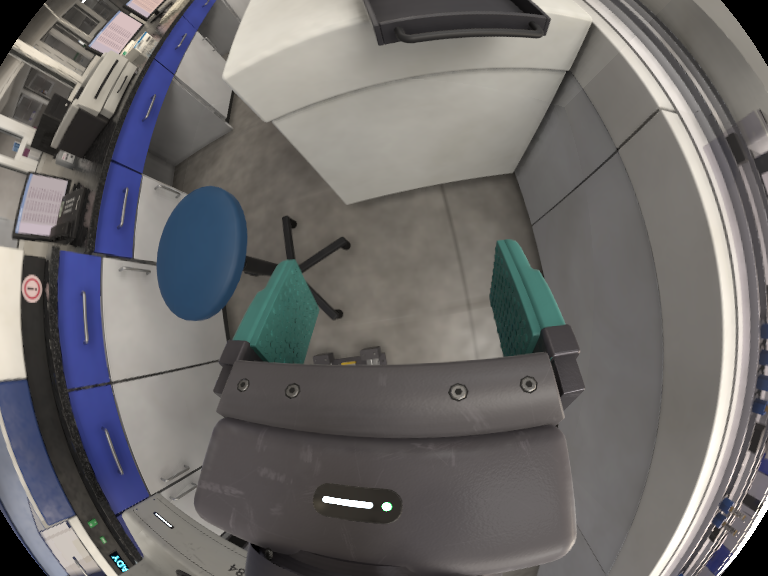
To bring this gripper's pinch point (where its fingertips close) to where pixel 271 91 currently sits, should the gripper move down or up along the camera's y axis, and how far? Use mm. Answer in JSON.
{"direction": "up", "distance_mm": 376}

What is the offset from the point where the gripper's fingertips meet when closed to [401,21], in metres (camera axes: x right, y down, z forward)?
(0.015, -0.322, 0.079)

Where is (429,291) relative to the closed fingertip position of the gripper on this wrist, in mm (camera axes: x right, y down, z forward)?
(168, 18, 884)

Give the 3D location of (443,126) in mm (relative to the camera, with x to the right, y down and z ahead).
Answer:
(160, -435, 618)

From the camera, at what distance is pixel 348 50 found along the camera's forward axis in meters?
0.33

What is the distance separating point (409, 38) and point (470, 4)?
0.17 metres

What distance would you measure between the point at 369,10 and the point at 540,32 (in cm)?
22.7

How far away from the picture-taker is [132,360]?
0.56m

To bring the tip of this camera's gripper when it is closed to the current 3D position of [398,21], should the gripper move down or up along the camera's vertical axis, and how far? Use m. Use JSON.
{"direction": "up", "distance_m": 0.322}

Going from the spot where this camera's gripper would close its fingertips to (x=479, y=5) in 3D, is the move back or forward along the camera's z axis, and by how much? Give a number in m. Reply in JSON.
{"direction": "forward", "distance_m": 0.091}

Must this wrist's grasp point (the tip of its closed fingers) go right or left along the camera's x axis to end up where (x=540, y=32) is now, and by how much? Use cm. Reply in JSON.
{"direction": "right", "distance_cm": 19.6}

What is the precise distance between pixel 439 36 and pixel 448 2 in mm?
145

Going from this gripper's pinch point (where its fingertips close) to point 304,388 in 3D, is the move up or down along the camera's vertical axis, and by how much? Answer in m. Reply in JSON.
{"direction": "down", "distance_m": 0.031}

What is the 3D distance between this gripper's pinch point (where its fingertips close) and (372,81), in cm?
50.1

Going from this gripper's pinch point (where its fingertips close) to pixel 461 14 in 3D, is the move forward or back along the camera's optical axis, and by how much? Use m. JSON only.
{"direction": "forward", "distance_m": 0.066}

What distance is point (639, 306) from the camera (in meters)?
0.39

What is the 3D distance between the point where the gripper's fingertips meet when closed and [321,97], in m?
0.51

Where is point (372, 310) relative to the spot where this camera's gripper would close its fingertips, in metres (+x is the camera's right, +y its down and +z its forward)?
(-0.052, 0.093, 0.918)

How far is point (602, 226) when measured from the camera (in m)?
0.48

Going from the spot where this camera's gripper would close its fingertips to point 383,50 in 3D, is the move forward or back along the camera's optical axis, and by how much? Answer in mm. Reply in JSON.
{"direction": "forward", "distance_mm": 212}
